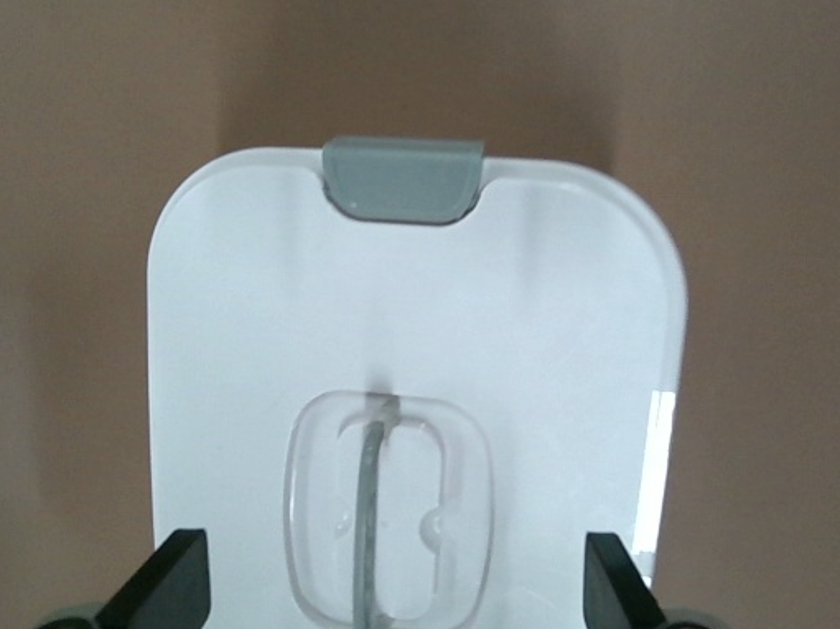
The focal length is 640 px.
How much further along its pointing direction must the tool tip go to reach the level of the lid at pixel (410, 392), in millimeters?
Estimated 117 mm.

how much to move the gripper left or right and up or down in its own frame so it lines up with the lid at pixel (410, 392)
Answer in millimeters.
Go 1 mm left and 23 mm up.

